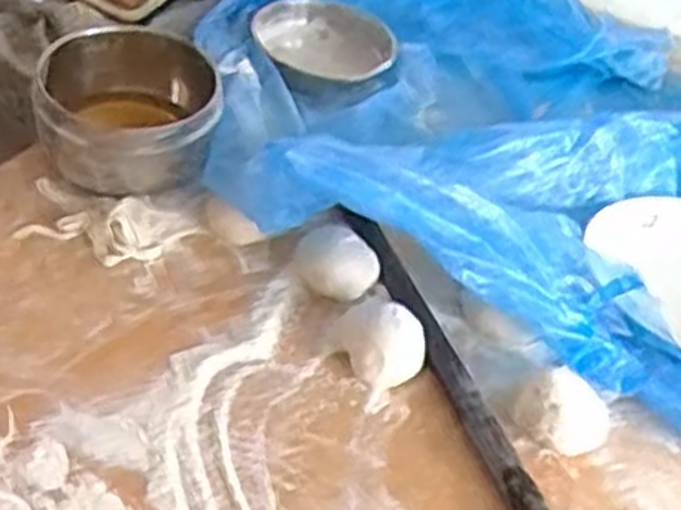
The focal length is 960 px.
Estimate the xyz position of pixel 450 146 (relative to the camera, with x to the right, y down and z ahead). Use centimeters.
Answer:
(8.9, -8.9, 80.9)

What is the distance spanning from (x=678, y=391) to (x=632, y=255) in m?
0.143

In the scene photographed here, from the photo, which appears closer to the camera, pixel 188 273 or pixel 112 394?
pixel 112 394

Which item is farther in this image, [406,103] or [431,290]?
[406,103]

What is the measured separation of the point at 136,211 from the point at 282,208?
14.9 centimetres

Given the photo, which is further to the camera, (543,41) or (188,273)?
(543,41)

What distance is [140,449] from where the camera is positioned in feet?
2.089

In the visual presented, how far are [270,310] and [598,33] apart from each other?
51.7 centimetres

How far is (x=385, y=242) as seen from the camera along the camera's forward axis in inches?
31.02

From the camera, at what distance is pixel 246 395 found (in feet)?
2.251

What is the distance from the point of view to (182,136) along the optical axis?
2.532ft

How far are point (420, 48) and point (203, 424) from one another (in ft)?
1.698

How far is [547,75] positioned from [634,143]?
233 millimetres

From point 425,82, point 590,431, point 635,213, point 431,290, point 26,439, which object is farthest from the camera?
point 425,82

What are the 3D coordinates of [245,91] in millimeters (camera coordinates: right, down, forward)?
(-83, -142, 833)

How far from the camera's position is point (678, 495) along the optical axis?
698 mm

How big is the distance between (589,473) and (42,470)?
37.0 centimetres

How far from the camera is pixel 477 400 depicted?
70.4 cm

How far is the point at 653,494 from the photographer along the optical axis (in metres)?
0.694

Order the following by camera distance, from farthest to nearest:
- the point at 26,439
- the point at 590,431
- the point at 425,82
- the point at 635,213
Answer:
the point at 425,82, the point at 635,213, the point at 590,431, the point at 26,439

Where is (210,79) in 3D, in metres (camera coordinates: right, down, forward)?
(-0.115, -0.156, 0.847)

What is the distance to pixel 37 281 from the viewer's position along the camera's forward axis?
2.404 ft

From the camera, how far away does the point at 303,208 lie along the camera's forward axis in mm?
714
